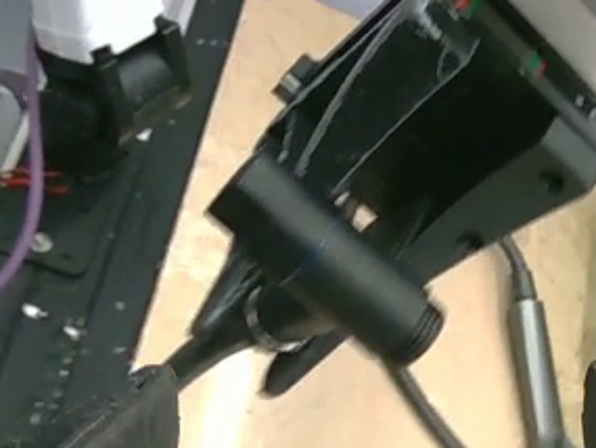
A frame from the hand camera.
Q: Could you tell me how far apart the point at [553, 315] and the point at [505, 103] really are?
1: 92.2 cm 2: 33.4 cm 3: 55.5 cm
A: 3
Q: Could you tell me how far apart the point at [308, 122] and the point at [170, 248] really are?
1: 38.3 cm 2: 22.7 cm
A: 1
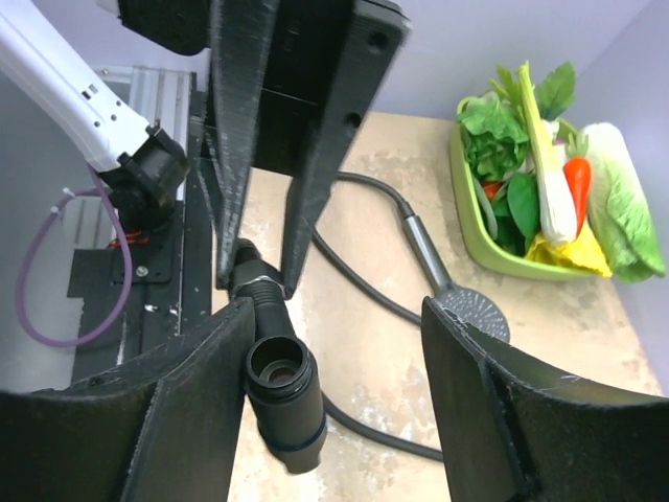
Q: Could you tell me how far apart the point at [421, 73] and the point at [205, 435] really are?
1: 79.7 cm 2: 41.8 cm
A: 1
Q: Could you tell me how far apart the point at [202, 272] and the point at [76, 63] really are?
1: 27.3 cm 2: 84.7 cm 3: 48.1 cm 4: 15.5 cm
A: 1
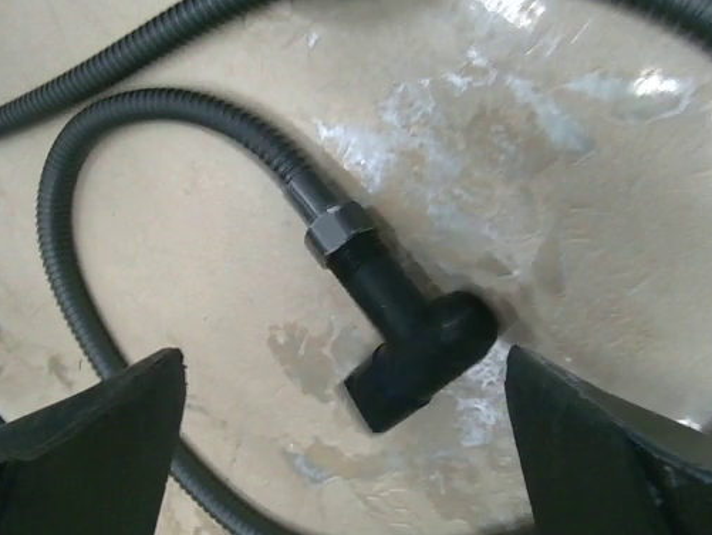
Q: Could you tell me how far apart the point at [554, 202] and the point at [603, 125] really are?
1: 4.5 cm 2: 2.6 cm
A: 2
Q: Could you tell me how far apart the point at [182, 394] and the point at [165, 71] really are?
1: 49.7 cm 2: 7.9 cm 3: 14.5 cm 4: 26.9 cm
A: 3
